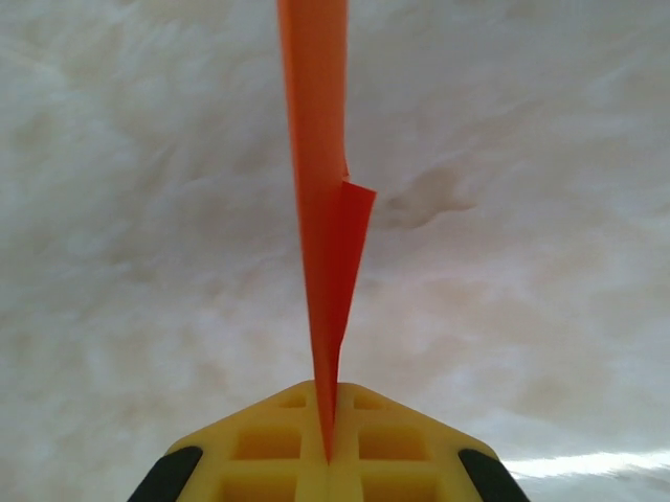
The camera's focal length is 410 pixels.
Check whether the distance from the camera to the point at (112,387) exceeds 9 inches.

Yes

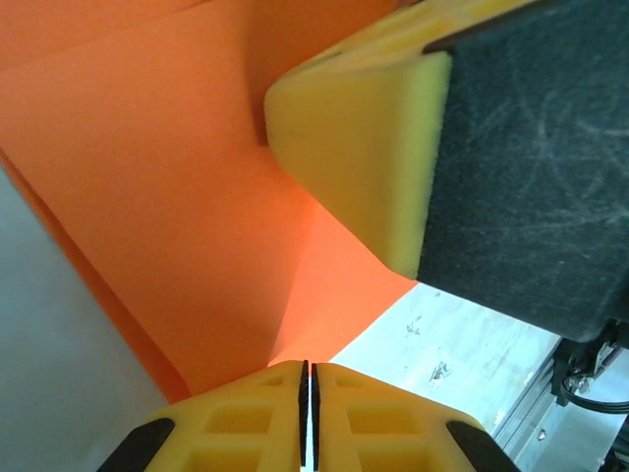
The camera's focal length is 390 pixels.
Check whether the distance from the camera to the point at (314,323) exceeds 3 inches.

Yes

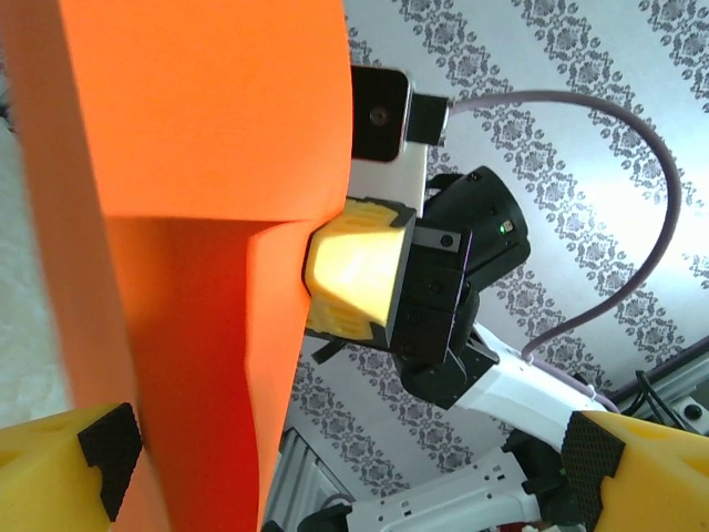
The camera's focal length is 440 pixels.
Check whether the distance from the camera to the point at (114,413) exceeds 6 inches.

No

